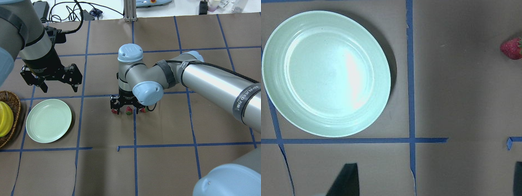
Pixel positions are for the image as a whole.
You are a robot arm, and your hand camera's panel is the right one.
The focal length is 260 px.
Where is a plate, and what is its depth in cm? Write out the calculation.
Location: (326, 73)
Opposite edges: (262, 74), (390, 74)
Span in pixels = 390 - 262 = 128 px
True span ≈ 19.7 cm
Distance = focal length × true span / span in pixels = 260 × 19.7 / 128 = 40.0 cm
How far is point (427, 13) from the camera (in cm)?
38.5
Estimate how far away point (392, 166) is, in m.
0.482
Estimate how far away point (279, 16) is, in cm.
39.1
